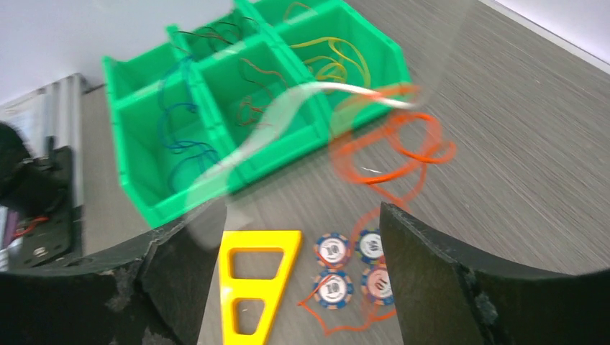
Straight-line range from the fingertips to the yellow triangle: 0.211 m.
